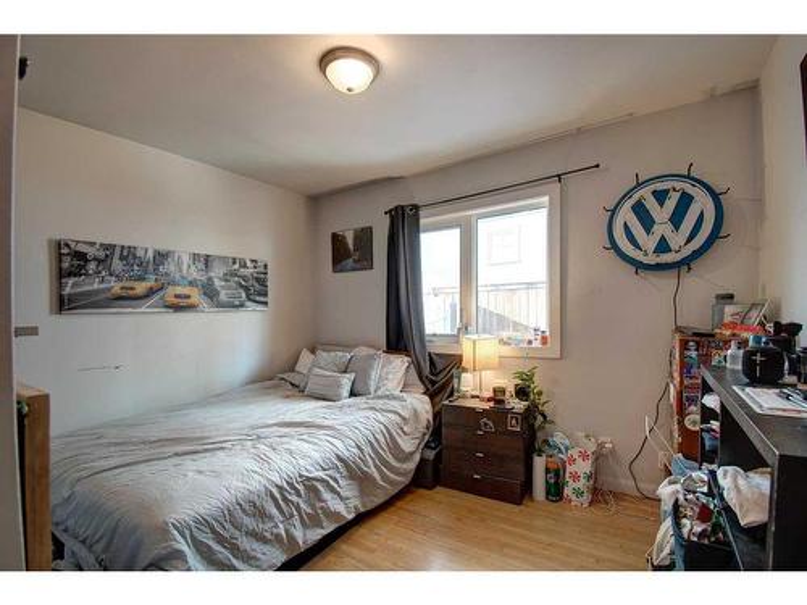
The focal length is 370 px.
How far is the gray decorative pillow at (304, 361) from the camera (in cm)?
347.3
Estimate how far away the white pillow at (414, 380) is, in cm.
301.2
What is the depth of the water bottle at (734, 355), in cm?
140.8
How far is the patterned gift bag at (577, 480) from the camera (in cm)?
227.9
